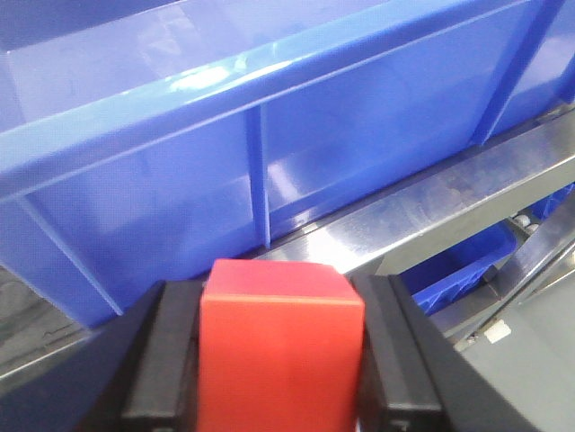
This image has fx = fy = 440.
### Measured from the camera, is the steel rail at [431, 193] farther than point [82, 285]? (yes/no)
Yes.

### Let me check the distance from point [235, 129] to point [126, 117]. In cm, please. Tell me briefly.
roughly 5.7 cm

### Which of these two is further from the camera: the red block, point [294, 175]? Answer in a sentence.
Point [294, 175] sits farther back.

